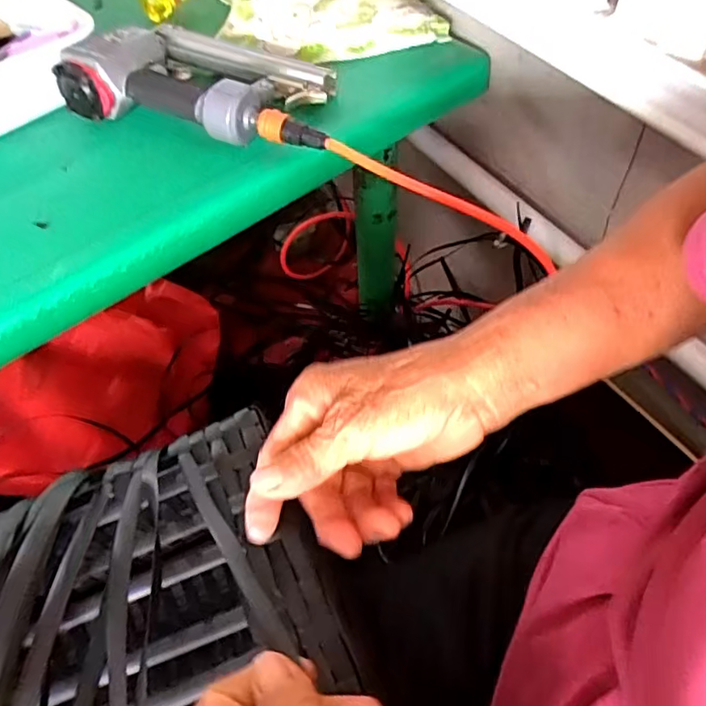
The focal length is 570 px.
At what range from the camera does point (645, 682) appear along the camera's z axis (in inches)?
9.35

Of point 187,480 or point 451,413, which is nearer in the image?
point 451,413

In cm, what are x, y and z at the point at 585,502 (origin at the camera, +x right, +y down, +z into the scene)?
(15.6, 10.0, 37.9)

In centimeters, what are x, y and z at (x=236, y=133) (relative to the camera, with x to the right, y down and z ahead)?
(-10.9, -20.4, 53.5)

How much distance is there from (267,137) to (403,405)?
0.378 meters

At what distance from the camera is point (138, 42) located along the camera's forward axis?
580 millimetres

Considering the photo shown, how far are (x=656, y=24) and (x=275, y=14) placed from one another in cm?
39.2

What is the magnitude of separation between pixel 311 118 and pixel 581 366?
0.409 meters

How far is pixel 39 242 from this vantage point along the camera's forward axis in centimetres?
48.5

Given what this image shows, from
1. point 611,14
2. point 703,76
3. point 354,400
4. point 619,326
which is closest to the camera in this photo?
point 354,400

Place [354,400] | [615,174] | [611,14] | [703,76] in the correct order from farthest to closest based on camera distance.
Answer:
[615,174], [611,14], [703,76], [354,400]

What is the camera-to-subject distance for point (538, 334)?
0.268 metres

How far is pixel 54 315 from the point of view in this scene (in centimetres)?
46.0

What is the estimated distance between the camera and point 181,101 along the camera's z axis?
1.861ft

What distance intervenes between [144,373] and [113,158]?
0.351m

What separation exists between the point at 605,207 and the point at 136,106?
0.508m

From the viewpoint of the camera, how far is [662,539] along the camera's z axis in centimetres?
28.3

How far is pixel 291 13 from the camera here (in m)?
0.636

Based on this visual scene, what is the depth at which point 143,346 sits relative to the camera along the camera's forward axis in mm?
832

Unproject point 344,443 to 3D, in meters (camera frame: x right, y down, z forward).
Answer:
(-0.004, 0.039, 0.247)

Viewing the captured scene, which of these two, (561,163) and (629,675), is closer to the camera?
(629,675)

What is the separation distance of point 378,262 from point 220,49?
357 millimetres

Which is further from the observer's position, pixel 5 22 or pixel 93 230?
pixel 5 22
